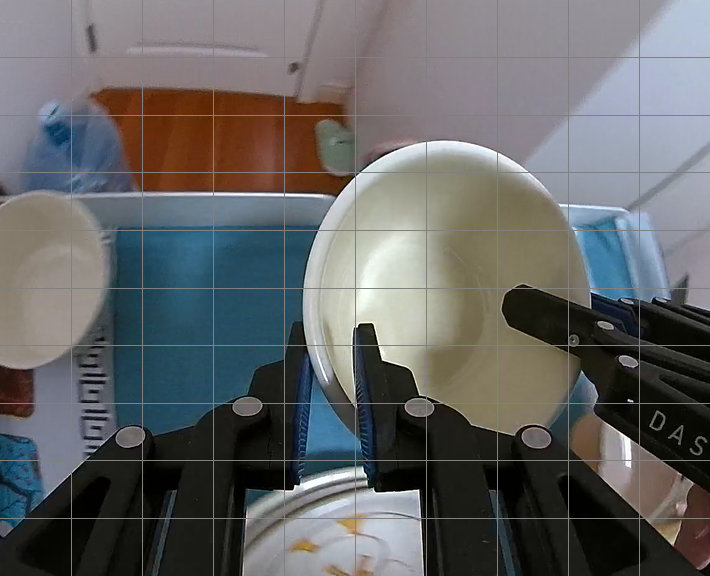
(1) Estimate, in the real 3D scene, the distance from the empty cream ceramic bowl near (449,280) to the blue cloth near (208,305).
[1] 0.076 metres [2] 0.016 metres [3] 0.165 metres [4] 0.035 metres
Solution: 3
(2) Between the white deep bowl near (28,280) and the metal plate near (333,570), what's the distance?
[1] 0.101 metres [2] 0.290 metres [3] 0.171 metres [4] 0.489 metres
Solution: 2
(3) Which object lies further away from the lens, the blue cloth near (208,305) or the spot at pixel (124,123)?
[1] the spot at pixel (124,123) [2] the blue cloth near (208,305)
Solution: 1
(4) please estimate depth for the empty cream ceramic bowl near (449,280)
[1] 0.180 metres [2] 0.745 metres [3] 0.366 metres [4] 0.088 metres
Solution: 1
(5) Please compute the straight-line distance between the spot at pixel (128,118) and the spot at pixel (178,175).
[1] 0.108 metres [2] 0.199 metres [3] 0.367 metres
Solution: 3
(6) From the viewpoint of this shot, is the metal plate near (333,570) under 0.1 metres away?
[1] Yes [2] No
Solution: 2
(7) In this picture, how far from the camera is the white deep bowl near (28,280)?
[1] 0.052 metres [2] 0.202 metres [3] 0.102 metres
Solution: 2
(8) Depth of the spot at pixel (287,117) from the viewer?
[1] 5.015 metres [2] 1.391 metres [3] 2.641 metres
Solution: 2
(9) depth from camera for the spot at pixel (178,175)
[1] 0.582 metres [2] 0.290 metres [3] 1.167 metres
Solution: 3
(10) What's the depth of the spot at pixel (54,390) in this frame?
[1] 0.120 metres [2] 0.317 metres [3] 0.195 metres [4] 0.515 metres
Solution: 3
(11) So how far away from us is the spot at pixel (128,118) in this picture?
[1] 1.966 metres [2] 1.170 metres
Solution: 2
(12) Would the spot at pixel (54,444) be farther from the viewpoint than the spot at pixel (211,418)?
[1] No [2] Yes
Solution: 2
